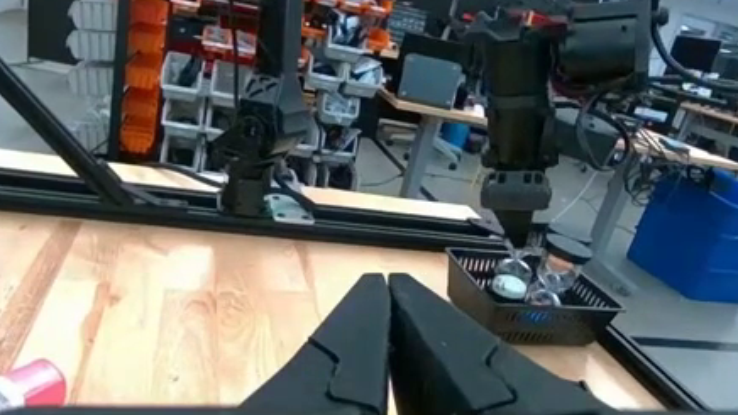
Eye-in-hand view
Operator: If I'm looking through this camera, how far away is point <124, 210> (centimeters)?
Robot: 58.7 centimeters.
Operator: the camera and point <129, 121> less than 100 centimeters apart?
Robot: No.
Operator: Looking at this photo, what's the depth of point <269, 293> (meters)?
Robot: 0.532 meters.
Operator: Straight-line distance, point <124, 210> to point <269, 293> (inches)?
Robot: 7.8 inches.
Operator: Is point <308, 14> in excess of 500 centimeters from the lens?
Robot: No.
